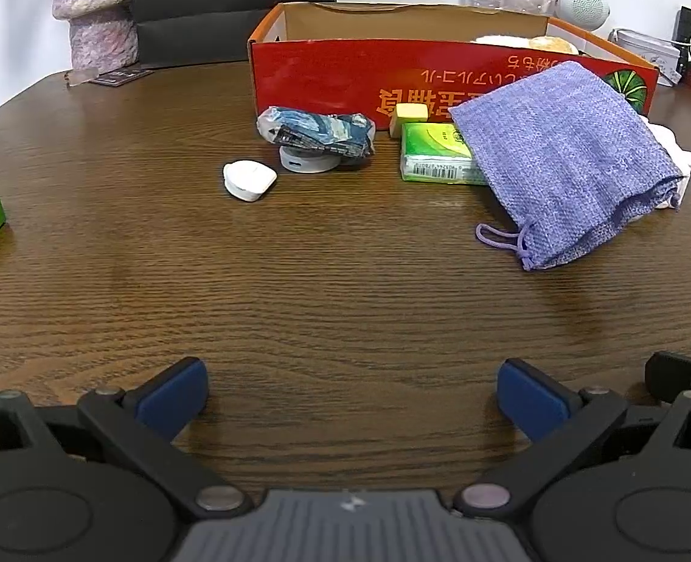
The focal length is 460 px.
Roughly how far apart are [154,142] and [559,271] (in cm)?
29.3

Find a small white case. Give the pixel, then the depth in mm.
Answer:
(247, 179), 242 mm

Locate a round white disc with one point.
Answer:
(305, 161)

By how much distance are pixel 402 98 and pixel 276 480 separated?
259 millimetres

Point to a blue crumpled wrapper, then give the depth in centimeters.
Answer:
[317, 130], 26.7 centimeters

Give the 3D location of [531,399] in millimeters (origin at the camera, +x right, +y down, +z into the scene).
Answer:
(51, 33, 115)

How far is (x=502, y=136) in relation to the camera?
0.24 meters

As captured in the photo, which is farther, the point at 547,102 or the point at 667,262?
the point at 547,102

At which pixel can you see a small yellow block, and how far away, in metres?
(411,112), 0.277 metres

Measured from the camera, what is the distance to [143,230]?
0.750ft

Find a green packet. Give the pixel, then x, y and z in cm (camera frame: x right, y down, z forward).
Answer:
(433, 148), at (5.1, -7.6, 25.4)

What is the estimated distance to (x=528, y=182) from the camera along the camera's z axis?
214 mm

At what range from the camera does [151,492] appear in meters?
0.06

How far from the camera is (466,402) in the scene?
150 mm

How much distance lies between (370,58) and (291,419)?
9.22 inches

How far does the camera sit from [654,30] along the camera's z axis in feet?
1.75

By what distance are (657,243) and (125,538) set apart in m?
0.27

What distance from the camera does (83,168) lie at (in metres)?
0.29

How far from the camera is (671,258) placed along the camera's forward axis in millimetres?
206

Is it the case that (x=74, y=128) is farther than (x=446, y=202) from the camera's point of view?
Yes

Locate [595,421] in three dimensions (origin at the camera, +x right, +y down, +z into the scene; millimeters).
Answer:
(49, 29, 78)

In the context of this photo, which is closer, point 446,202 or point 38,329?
point 38,329
